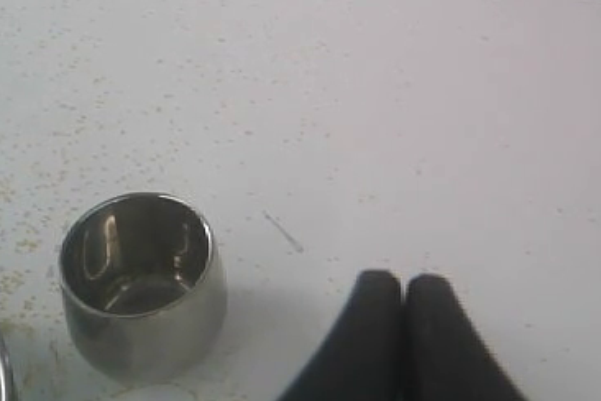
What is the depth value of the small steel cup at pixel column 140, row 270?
41.7cm.

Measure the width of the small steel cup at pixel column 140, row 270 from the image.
7.0cm.

